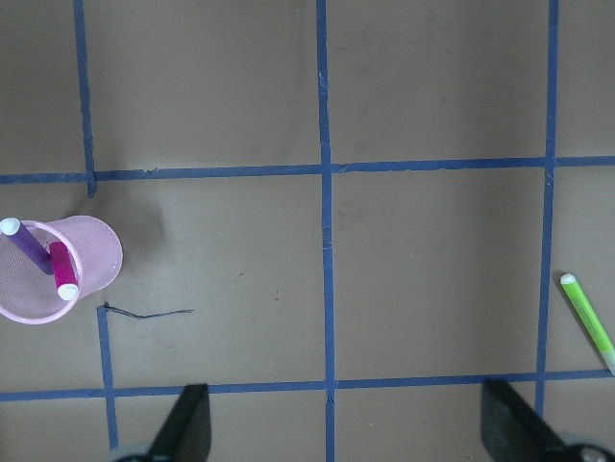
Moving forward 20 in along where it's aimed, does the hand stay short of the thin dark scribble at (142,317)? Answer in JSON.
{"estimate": false}
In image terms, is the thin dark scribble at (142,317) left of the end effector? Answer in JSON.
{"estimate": true}
